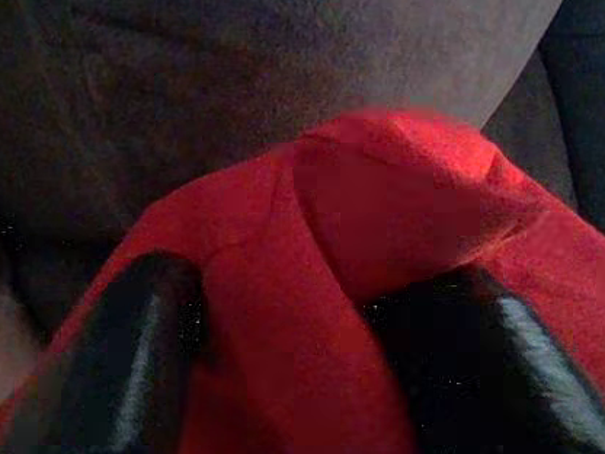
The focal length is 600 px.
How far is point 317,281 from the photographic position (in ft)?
0.267

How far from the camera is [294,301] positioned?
8.2cm

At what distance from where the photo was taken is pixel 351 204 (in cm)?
8.2

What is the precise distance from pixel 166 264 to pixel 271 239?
0.016m

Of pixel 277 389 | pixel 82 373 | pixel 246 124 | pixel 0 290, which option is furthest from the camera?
pixel 0 290

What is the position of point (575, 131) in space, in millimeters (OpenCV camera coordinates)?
(302, -106, 685)

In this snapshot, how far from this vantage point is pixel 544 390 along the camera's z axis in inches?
2.47

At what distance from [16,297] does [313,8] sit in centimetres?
29.9

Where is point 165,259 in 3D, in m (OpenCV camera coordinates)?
(-0.019, 0.005, 0.081)

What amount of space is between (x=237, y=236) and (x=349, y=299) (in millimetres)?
19

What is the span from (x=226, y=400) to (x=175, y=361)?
0.066ft

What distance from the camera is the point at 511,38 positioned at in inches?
8.33

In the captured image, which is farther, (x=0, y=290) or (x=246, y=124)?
(x=0, y=290)

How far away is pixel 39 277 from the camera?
0.344 meters

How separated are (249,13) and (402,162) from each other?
7.3 centimetres

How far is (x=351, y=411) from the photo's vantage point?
0.078 m

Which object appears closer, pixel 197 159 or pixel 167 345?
pixel 167 345

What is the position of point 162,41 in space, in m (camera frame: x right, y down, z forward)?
(-0.033, -0.044, 0.137)

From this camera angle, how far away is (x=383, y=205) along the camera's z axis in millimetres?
79

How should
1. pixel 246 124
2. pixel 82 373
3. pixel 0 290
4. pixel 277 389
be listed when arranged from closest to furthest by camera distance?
pixel 82 373, pixel 277 389, pixel 246 124, pixel 0 290

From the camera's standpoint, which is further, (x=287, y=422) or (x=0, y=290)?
(x=0, y=290)

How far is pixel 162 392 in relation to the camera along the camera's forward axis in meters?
0.067
